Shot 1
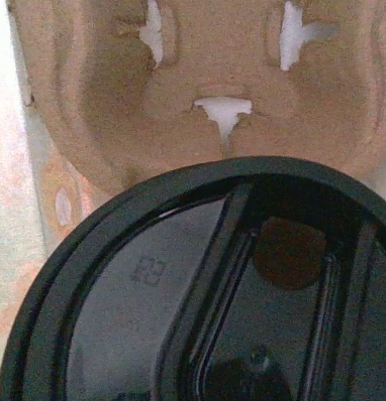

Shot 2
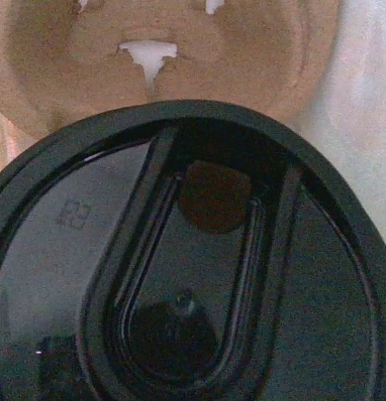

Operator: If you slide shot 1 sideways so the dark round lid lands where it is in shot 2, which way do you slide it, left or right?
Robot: left
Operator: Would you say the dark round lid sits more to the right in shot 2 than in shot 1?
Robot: no
